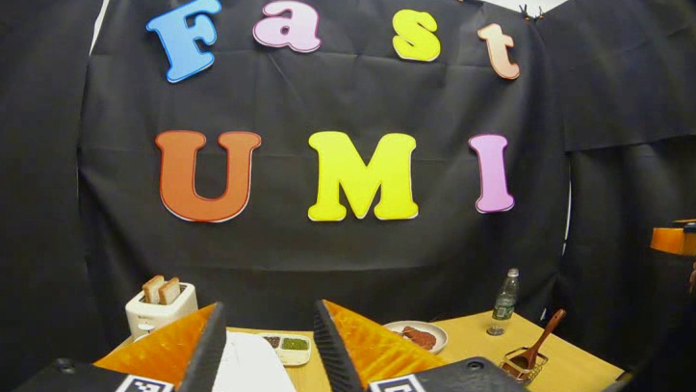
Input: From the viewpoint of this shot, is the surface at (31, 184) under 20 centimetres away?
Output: No.
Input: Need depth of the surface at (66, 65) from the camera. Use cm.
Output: 53.5 centimetres.
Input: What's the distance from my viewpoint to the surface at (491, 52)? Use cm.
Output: 102.2 centimetres.
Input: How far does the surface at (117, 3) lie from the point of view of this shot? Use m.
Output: 0.662 metres.
